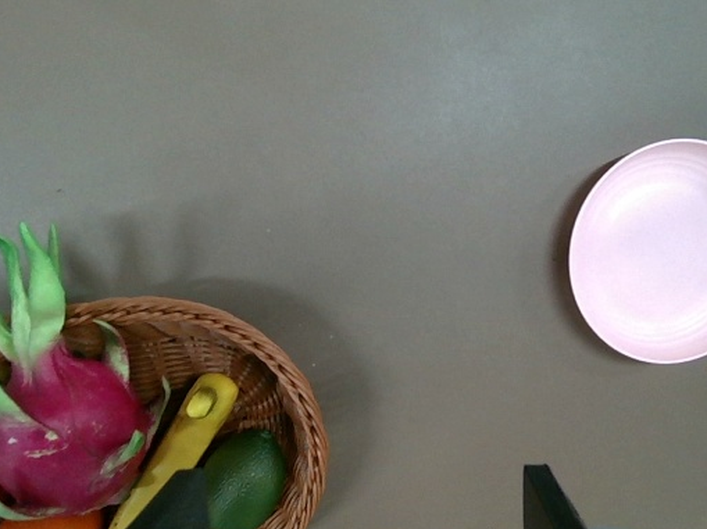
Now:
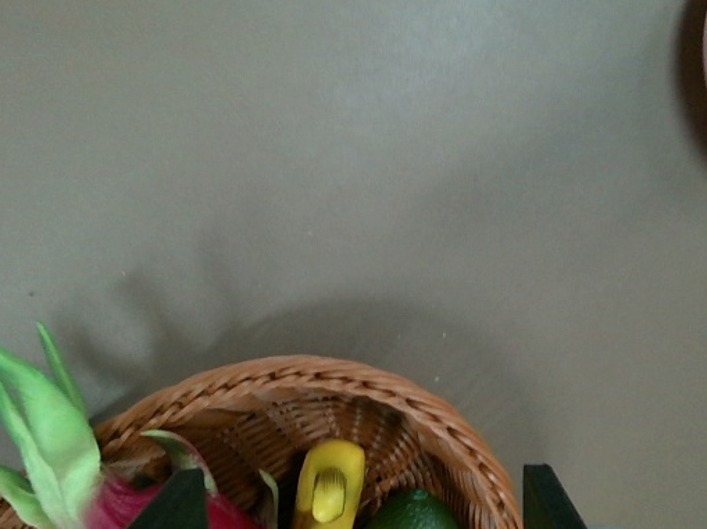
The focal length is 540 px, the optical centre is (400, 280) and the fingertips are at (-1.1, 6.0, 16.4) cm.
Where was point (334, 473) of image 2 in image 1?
[210, 391]
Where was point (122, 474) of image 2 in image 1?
[70, 345]
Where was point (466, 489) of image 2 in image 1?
[298, 443]
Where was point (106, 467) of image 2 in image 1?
[62, 334]
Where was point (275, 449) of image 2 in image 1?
[180, 369]
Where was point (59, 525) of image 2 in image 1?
[19, 357]
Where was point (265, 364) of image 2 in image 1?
[195, 307]
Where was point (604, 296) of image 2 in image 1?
[452, 356]
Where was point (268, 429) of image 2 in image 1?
[181, 354]
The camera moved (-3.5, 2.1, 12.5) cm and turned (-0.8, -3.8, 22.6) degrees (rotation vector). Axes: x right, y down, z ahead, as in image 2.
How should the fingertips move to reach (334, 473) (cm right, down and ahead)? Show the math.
In image 1: (210, 391)
Lens distortion: small
Without the rotation = (210, 391) rotated by (0.8, 3.8, -22.6) degrees = (303, 438)
Disparity in y = 438 − 473 = -35 px
Pixels from centre = 438 − 280 = 158 px
Depth = (focal length × move down − pixels from centre × move ahead) / disparity = (540 × 2.1 − 158 × 12.5) / (-35) = (1134 − 1975) / (-35) = -841 / (-35) = 24.0 cm
Right of the camera = (x − centre x) × depth / focal length = (334 − 400) × 24.0 / 540 = -2.9 cm
Down from the camera = (y − centre y) × depth / focal length = (473 − 280) × 24.0 / 540 = 8.6 cm
From the fingertips = (right, down, depth) − fingertips = (-2.9, 8.6, 24.0) − (-1.1, 6.0, 16.4) = (-1.8, 2.6, 7.6) cm
Between the fingers? no
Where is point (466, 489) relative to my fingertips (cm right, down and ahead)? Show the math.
In image 1: (298, 443)
Lens distortion: small
Without the rotation = (298, 443) rotated by (0.8, 3.8, -22.6) degrees = (402, 453)
Disparity in x = 402 − 466 = -64 px
Pixels from centre = 402 − 400 = 2 px
Depth = (focal length × move right − pixels from centre × move ahead) / disparity = (540 × (-3.5) − 2 × 12.5) / (-64) = (-1890 − 25) / (-64) = -1915 / (-64) = 29.9 cm
Right of the camera = (x − centre x) × depth / focal length = (466 − 400) × 29.9 / 540 = 3.7 cm
Down from the camera = (y − centre y) × depth / focal length = (489 − 280) × 29.9 / 540 = 11.6 cm
From the fingertips = (right, down, depth) − fingertips = (3.7, 11.6, 29.9) − (-1.1, 6.0, 16.4) = (4.8, 5.6, 13.5) cm
Between the fingers? no
